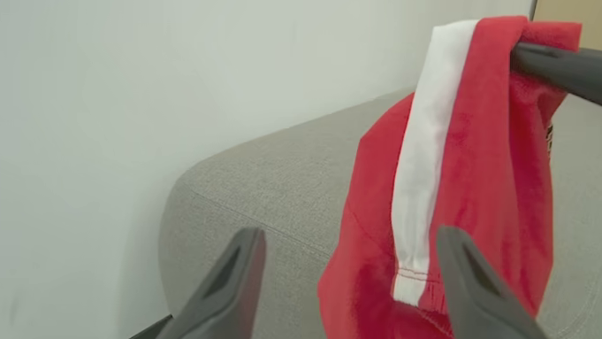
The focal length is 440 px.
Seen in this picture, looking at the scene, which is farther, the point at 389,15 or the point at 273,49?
the point at 389,15

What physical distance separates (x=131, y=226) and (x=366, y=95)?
52.8cm

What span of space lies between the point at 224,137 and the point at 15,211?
0.28 m

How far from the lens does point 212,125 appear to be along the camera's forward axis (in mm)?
662

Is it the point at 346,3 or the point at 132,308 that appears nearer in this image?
the point at 132,308

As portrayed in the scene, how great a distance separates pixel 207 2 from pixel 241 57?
0.314ft

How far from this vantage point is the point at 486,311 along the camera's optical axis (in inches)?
2.92

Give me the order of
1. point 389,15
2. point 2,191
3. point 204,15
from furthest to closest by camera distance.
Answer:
point 389,15, point 204,15, point 2,191

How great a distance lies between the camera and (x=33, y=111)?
19.34 inches

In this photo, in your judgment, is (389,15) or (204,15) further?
(389,15)

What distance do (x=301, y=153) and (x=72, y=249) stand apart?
1.023 ft

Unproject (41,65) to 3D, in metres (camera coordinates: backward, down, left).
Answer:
(-0.481, -0.108, 0.268)

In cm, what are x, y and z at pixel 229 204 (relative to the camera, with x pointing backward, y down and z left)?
(-50.6, 4.0, 8.0)

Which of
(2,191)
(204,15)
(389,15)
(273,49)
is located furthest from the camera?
(389,15)

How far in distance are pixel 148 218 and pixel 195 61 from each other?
9.04 inches

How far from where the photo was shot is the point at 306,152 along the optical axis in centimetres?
56.6

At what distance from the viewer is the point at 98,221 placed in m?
0.59

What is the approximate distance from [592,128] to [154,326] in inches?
31.98

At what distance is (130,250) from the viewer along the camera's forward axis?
2.097ft

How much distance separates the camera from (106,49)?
1.714 feet

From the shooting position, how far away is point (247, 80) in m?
0.68

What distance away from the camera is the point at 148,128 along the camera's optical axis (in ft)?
1.95

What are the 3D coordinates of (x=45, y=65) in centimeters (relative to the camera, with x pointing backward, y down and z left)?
(-48.4, -10.8, 26.5)
